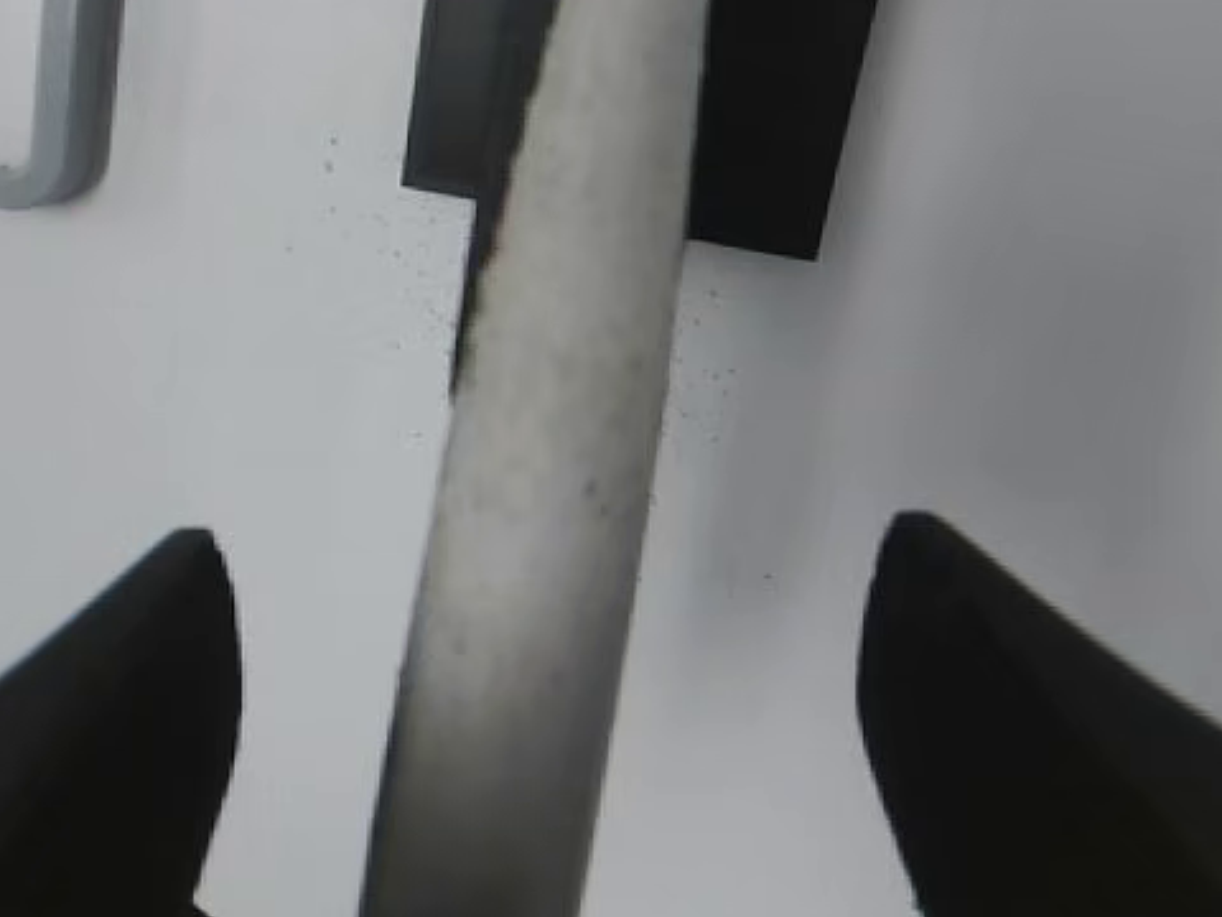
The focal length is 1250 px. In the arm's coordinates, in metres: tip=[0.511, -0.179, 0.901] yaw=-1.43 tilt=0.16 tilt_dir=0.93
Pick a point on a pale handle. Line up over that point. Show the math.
Pale handle: pixel (561, 464)
Spot straight below the gripper: (553, 625)
Error right in the image: about 0.002 m
Error up in the image: about 0.024 m
Image right, in the arm's axes = (cos(yaw), sin(yaw)) = (cos(-1.43), sin(-1.43)) = (0.140, -0.990)
Image up, in the arm's axes = (-sin(yaw), cos(yaw)) = (0.990, 0.140)
Move = error right * image right + error up * image up = 0.002 * (0.140, -0.990) + 0.024 * (0.990, 0.140) = (0.024, 0.001) m
Goal = tip + move = (0.511, -0.179) + (0.024, 0.001) = (0.535, -0.178) m
Length of the move = sqrt(0.024^2 + 0.001^2) = 0.024 m
Lined up already (within 0.02 m)? 0.024 >= 0.02, so no
